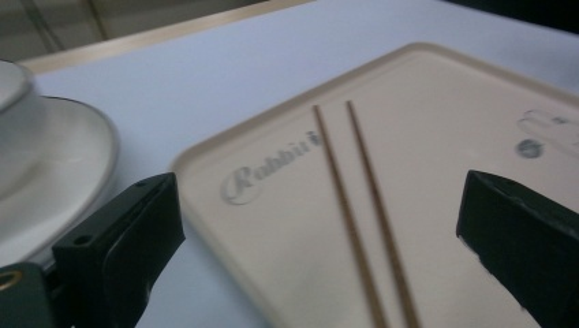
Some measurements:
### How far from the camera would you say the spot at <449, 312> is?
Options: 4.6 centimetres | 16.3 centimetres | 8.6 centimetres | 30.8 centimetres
16.3 centimetres

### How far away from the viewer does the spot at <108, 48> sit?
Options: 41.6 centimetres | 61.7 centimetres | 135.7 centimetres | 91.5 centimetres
41.6 centimetres

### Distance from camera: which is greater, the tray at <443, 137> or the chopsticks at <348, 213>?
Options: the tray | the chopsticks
the tray

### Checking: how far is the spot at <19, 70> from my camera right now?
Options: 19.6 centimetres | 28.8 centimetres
19.6 centimetres

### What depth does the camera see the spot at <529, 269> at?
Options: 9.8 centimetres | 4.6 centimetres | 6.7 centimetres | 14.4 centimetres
6.7 centimetres

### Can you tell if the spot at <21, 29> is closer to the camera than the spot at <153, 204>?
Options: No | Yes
No

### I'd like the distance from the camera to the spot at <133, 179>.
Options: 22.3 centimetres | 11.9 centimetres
22.3 centimetres

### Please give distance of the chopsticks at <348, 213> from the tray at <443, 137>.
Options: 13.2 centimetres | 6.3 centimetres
13.2 centimetres

